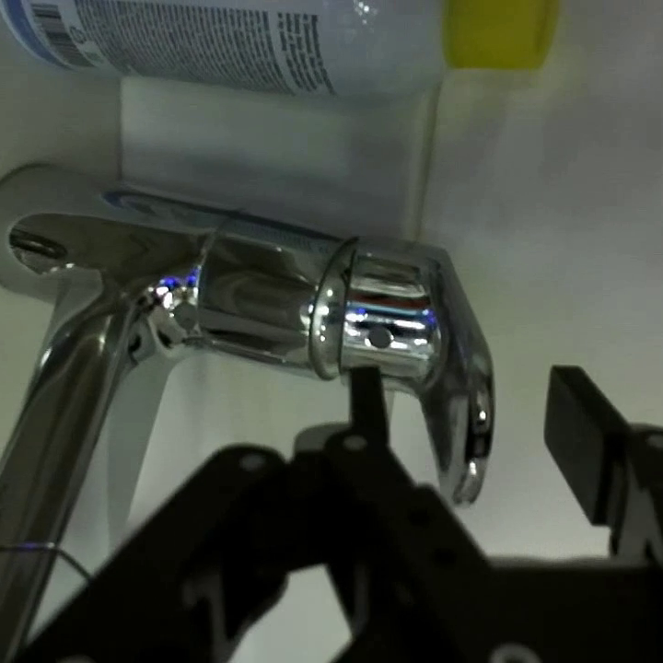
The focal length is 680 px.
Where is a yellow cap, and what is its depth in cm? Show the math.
Position in the image: (498, 31)
Opposite edges: (442, 35), (553, 35)
Size in the image = 553 − 442 = 111 px
Actual size ≈ 3.6 cm
Distance = focal length × actual size / size in the image = 680 × 3.6 / 111 = 22.1 cm
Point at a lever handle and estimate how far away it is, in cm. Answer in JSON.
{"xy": [467, 424], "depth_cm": 21.0}
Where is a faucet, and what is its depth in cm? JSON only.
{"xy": [264, 295], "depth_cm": 23.1}
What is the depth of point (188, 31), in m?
0.23
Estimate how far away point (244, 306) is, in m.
0.23
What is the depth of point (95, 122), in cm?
31.3
